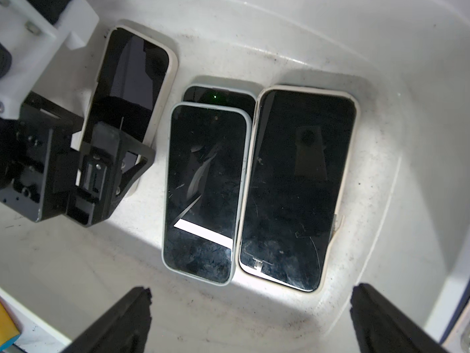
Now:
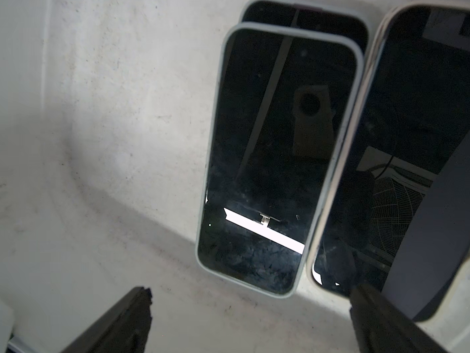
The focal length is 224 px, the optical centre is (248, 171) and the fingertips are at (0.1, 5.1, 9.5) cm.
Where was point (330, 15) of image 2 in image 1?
[233, 93]
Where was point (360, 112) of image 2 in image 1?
[253, 152]
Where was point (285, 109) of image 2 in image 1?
[210, 151]
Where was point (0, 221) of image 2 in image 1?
[23, 242]
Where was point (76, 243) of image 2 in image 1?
[77, 256]
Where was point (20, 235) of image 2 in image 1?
[36, 252]
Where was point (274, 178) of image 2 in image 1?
[208, 197]
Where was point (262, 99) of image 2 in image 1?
[196, 147]
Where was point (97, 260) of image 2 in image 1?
[92, 269]
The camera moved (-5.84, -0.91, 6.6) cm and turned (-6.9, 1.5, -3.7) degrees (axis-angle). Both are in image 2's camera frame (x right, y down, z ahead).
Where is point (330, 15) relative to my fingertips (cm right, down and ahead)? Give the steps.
In image 1: (233, 93)
Lens distortion: small
With the camera's turn undone = (233, 93) rotated by (6.9, -1.5, 3.7) degrees = (232, 60)
Shift in x = 232 − 330 = -98 px
Pixels from centre = 232 − 248 = -16 px
Depth = (focal length × move right − pixels from centre × move ahead) / shift = (224 × (-5.84) − (-16) × 6.6) / (-98) = (-1308.16 − (-105.6)) / (-98) = -1202.56 / (-98) = 12.3 cm
Right of the camera ≈ 4.5 cm
Down from the camera ≈ -8.0 cm
From the fingertips = (right, down, depth) − fingertips = (4.5, -8.0, 12.3) − (0.1, 5.1, 9.5) = (4.4, -13.1, 2.8) cm
Between the fingers? no
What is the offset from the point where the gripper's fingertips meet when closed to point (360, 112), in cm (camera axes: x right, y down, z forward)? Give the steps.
In image 1: (253, 152)
Lens distortion: small
With the camera's turn undone = (253, 152) rotated by (6.9, -1.5, 3.7) degrees = (249, 125)
Shift in x = 249 − 360 = -111 px
Pixels from centre = 249 − 248 = 1 px
Depth = (focal length × move right − pixels from centre × move ahead) / shift = (224 × (-5.84) − 1 × 6.6) / (-111) = (-1308.16 − 6.6) / (-111) = -1314.76 / (-111) = 11.8 cm
Right of the camera ≈ 5.9 cm
Down from the camera ≈ -2.9 cm
From the fingertips = (right, down, depth) − fingertips = (5.9, -2.9, 11.8) − (0.1, 5.1, 9.5) = (5.8, -8.0, 2.3) cm
Between the fingers? no
